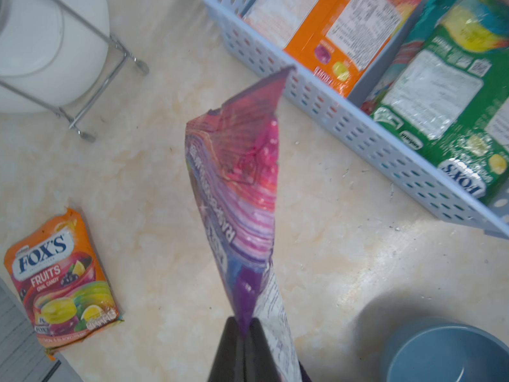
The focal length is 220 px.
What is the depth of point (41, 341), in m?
0.287
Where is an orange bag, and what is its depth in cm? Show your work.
Position in the image: (52, 264)
Endpoints: (37, 229), (86, 336)
Size in the image = √((86 − 37)² + (336 − 229)²) = 118 px
Physical size ≈ 15.0 cm
Depth = focal length × physical size ÷ size in the image = 220 × 15.0 ÷ 118 = 28.0 cm
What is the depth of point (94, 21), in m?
0.217
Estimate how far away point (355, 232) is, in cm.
24.2
